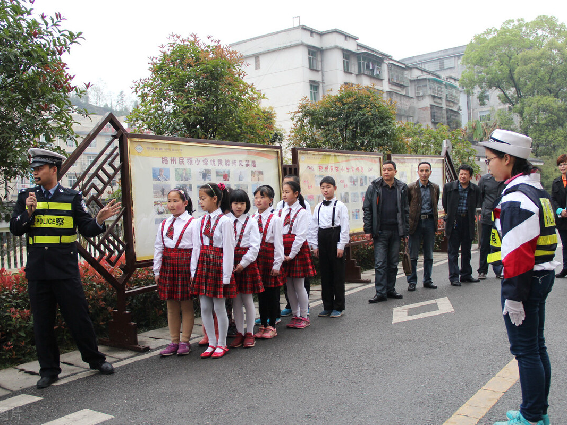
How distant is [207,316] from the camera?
16.3 ft

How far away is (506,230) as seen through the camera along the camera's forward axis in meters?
3.01

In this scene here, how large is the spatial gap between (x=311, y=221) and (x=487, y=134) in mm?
41181

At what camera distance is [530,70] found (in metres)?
46.4

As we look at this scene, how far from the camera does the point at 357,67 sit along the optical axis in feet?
132

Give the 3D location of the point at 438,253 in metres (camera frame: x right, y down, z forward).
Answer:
(3.82, 1.00, 12.33)

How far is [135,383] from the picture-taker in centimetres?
425

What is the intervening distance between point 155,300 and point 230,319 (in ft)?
3.31

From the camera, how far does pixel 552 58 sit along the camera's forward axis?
45.9 m

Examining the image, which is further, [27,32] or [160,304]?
[160,304]

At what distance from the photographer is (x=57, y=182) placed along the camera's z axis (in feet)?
15.1

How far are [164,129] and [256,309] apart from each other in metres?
3.97

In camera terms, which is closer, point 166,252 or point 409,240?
point 166,252

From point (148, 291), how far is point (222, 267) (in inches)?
53.3

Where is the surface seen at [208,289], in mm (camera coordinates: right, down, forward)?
(-733, 751, 4895)

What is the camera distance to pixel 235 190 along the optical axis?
5231mm

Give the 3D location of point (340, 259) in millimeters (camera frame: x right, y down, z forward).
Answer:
(734, 601, 6402)

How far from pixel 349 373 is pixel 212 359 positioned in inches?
55.0

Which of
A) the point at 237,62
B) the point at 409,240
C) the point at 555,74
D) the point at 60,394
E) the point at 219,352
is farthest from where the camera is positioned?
the point at 555,74

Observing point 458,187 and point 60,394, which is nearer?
point 60,394

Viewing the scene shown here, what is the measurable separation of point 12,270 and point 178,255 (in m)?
4.65

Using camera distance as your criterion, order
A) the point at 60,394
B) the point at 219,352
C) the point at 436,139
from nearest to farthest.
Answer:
the point at 60,394 < the point at 219,352 < the point at 436,139

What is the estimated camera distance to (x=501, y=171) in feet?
10.6
